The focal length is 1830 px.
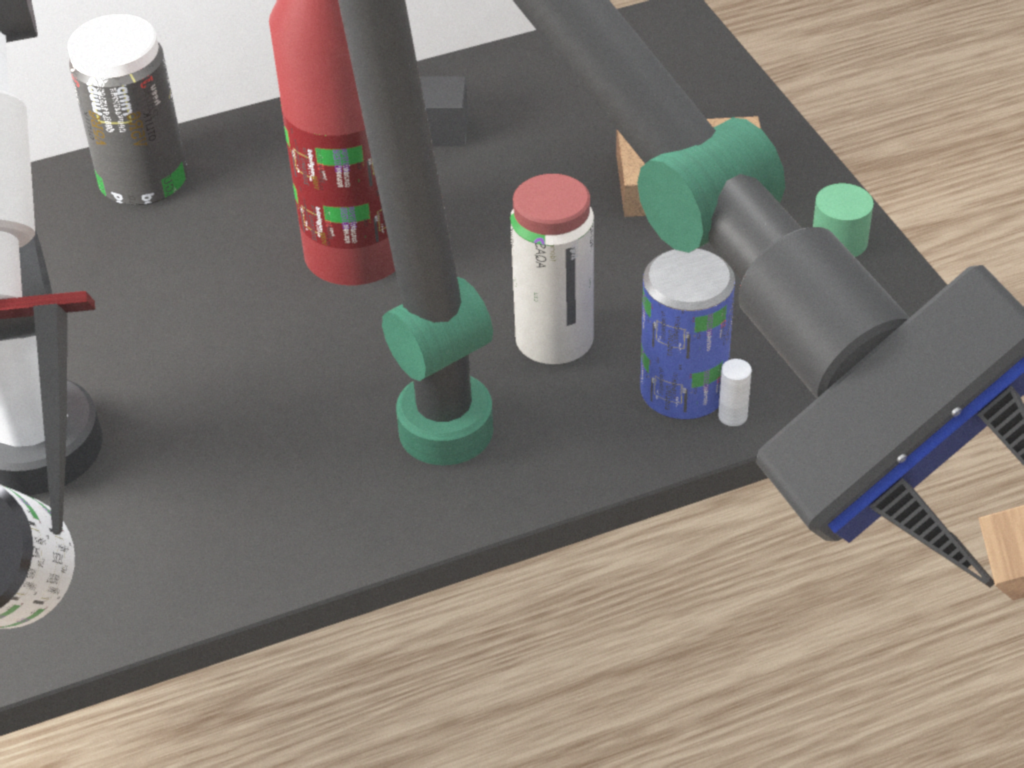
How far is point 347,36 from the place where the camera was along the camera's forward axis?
1155 mm

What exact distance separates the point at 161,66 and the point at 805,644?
1.029 meters

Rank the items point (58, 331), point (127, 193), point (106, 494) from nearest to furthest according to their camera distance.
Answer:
point (58, 331)
point (106, 494)
point (127, 193)

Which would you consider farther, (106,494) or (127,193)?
(127,193)

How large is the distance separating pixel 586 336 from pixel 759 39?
1.635 metres

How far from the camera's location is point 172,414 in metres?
1.407

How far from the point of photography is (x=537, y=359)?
1425 millimetres

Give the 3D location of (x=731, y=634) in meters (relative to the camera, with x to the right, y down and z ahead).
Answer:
(0.254, 0.290, 2.115)

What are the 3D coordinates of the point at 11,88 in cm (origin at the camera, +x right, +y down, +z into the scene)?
(-51.0, -30.1, 186.3)

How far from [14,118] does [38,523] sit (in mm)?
221

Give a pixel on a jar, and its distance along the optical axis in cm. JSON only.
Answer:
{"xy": [553, 268], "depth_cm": 135.2}

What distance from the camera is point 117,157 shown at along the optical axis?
1.540 meters

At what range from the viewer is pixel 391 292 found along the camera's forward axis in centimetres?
149.6

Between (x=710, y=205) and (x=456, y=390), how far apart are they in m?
0.403

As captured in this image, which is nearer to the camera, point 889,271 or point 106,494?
point 106,494

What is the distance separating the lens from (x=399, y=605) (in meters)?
2.160

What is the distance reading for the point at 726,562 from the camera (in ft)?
7.184

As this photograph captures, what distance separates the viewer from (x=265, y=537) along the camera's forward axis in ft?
4.324
